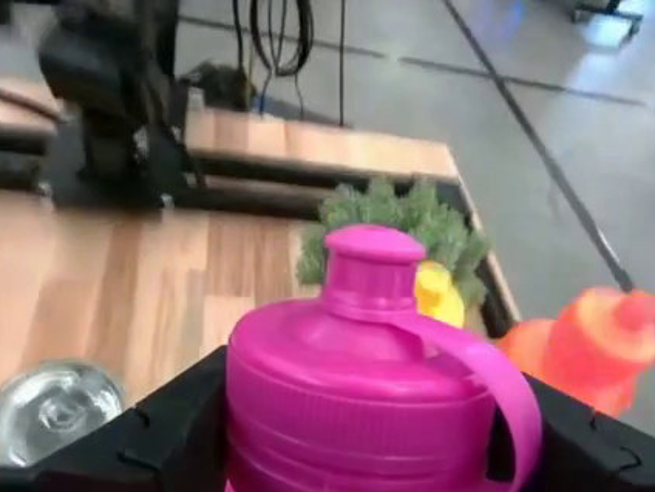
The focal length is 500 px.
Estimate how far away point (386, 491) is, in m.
0.07
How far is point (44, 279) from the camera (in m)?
0.42
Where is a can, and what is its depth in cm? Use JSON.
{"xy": [48, 407], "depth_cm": 31.5}
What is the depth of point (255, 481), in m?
0.08
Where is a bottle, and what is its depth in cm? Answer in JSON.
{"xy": [368, 387], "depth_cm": 7.1}
